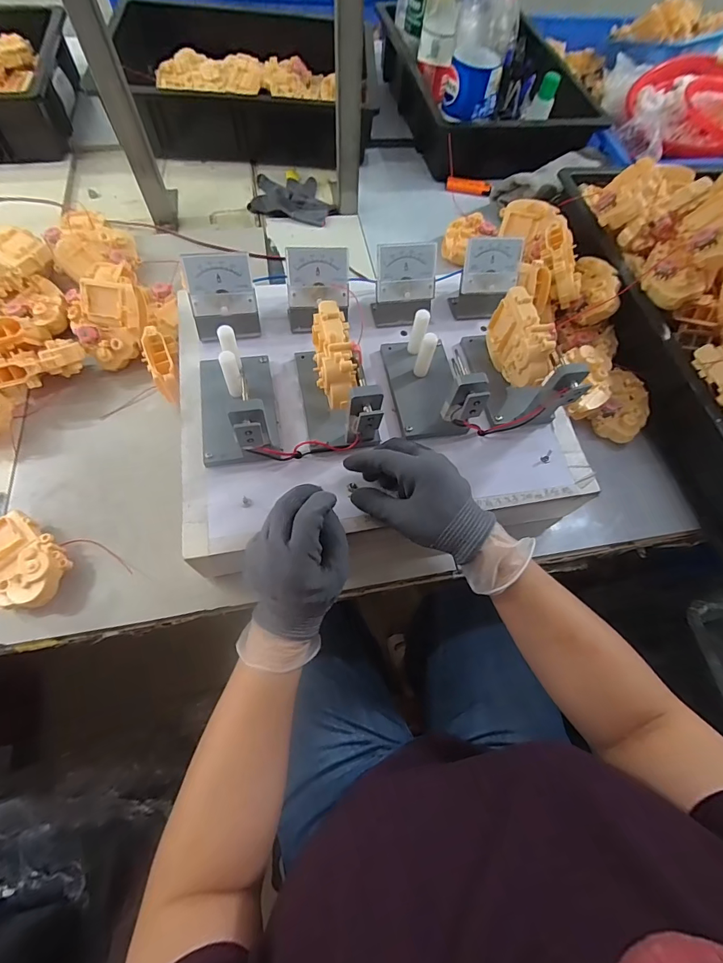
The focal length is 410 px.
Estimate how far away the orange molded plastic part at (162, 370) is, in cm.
43.7
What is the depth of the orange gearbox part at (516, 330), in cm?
41.2
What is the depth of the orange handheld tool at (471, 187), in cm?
71.9
